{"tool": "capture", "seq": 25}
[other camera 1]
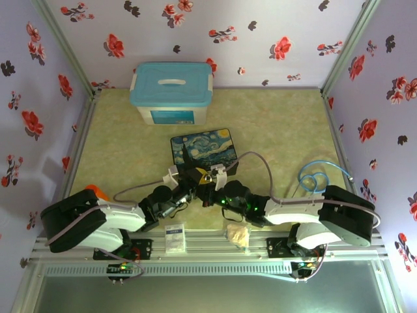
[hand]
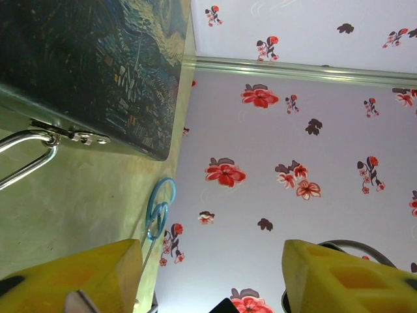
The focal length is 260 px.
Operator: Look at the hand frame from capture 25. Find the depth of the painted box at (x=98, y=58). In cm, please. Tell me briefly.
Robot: Its depth is about 10.4 centimetres.
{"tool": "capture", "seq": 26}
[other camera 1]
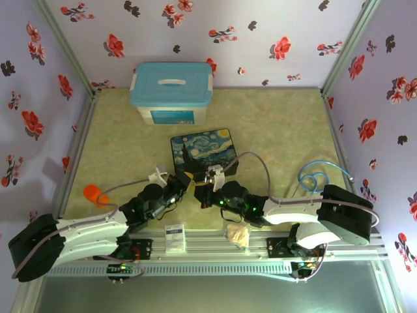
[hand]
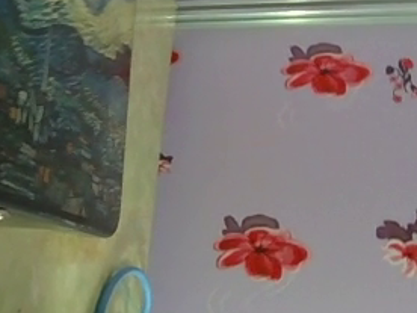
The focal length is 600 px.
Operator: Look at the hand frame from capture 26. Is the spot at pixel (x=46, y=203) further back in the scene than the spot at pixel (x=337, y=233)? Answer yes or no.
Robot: no
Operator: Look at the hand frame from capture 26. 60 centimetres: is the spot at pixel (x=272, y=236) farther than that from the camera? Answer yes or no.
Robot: yes
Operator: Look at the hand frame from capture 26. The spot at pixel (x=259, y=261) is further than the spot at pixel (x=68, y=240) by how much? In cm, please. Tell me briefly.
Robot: Just about 33.6 centimetres.
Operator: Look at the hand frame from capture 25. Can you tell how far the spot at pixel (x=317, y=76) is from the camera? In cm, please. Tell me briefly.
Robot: It's 82.7 centimetres away.
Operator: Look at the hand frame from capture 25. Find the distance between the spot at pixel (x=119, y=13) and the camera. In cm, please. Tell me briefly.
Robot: The spot at pixel (x=119, y=13) sits about 11.7 centimetres away.
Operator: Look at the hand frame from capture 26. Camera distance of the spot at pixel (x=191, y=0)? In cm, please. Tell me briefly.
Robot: Approximately 92.1 centimetres.
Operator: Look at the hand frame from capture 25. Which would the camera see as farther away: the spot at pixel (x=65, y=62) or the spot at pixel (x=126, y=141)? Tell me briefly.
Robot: The spot at pixel (x=126, y=141) is farther.
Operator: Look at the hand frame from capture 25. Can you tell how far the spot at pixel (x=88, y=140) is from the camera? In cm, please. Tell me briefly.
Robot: It's about 12.4 centimetres away.
